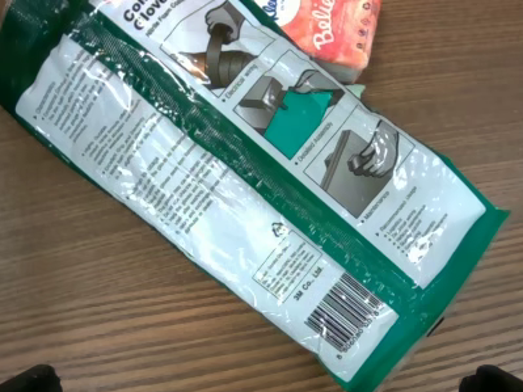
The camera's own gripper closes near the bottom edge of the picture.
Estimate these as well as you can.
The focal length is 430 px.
How far do the arm's fingertips sit from the package located at (333, 220)? It measures 14.1 cm.
Which way is the barcode from the gripper, left or right? Right, judging by the image.
What's the approach-axis offset to the barcode from the fingertips? Close to 11.9 cm.
